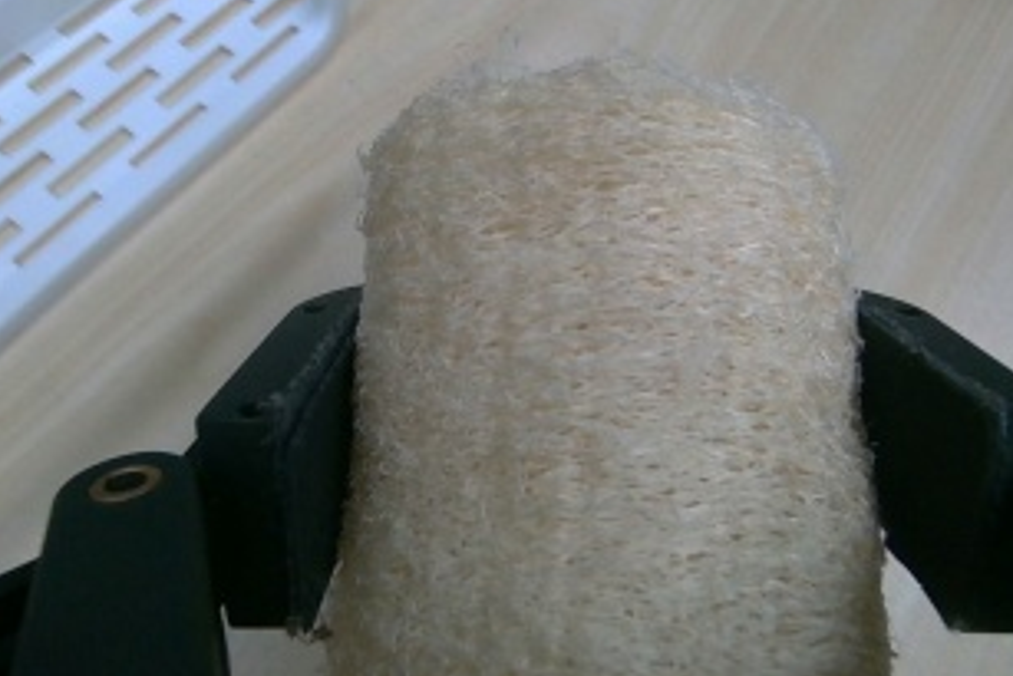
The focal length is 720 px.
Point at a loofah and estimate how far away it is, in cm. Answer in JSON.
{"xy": [612, 525], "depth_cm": 5.3}
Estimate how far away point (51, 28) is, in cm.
18.0
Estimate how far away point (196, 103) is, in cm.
17.4
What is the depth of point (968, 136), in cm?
18.6
